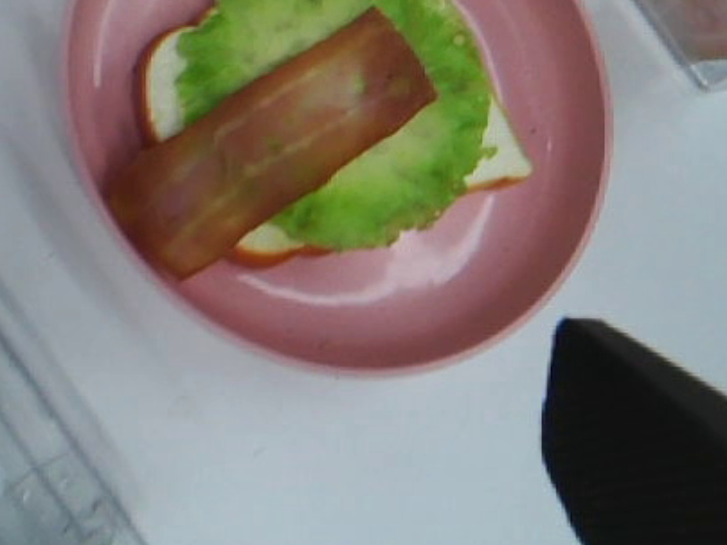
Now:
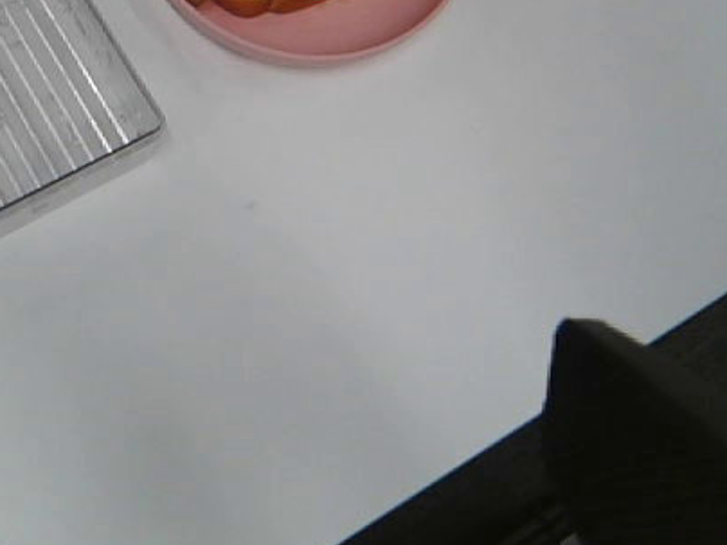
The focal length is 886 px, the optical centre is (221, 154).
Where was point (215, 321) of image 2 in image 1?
out of view
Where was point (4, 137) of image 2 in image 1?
out of view
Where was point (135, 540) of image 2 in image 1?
out of view
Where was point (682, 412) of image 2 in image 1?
on the gripper
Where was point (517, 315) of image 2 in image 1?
out of view
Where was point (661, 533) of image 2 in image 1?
on the gripper
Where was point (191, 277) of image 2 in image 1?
out of view
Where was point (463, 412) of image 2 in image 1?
out of view
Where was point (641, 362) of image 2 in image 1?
on the gripper
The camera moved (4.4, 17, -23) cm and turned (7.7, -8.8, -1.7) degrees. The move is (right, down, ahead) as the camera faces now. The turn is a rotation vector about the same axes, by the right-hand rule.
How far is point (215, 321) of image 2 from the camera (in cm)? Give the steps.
Match in image 1: out of view, so can't triangulate
Depth ≈ 47.8 cm
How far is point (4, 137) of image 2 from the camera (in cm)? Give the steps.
Match in image 1: out of view, so can't triangulate
Depth ≈ 50.7 cm
